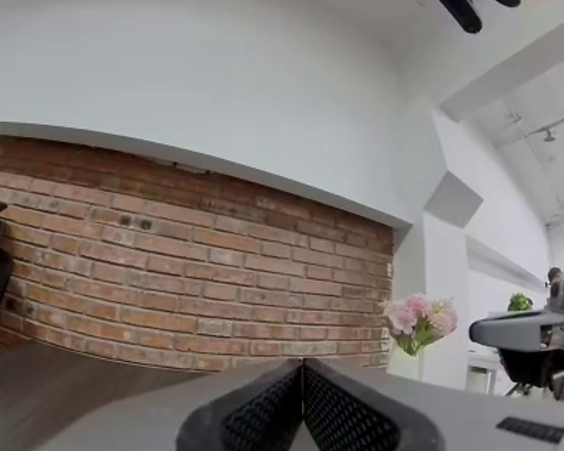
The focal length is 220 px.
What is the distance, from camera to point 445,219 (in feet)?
3.14

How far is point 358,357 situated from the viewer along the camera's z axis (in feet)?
2.61

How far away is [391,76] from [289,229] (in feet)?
4.78

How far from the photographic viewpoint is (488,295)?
1.34m

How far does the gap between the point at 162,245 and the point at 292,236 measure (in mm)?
475

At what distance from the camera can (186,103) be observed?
0.71 meters

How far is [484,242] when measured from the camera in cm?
116.6

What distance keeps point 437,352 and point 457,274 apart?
16.67 inches

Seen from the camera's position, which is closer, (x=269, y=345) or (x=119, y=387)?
(x=119, y=387)

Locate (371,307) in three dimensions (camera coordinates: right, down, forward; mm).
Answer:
(407, 371, 889)

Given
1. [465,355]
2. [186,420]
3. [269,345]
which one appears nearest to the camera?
[186,420]

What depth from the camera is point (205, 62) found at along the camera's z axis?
792 mm

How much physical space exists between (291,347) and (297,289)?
21.8 centimetres

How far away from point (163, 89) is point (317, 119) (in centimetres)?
62.0

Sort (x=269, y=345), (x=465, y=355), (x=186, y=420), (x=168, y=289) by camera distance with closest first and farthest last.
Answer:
(x=186, y=420) → (x=168, y=289) → (x=269, y=345) → (x=465, y=355)

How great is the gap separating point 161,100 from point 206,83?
191mm

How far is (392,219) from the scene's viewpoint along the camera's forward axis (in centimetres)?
93.2

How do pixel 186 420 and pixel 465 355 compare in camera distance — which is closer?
pixel 186 420

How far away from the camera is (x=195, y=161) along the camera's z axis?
717 millimetres

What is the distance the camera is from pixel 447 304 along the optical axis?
1.038 feet

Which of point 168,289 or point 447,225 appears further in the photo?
point 447,225

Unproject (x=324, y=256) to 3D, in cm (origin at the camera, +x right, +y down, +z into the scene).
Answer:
(17.5, 13.1, 87.7)

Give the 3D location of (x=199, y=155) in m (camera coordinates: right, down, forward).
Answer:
(-0.271, -0.232, 0.687)
